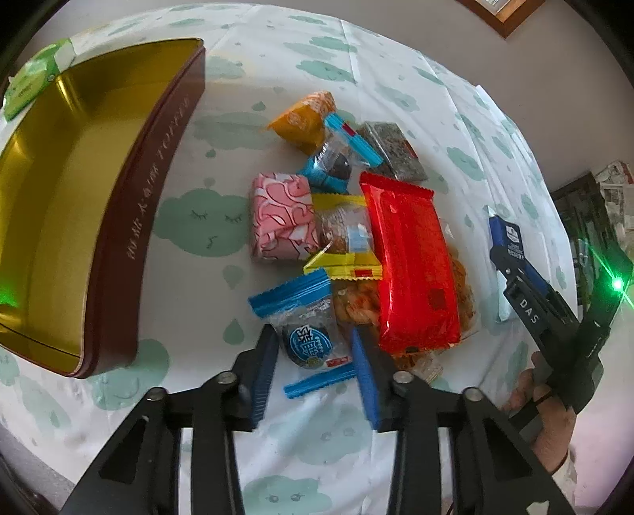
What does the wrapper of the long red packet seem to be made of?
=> Shiny plastic film
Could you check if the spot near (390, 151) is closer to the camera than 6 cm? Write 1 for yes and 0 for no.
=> 0
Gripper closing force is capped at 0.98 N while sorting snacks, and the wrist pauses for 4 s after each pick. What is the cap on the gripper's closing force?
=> The closing force is capped at 0.98 N.
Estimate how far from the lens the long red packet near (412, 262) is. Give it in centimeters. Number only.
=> 13.0
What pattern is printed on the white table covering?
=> It has pale green clouds, some with sleepy faces, and raindrops.
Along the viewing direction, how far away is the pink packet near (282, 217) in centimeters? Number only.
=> 11.9
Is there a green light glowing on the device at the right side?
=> Yes, there is.
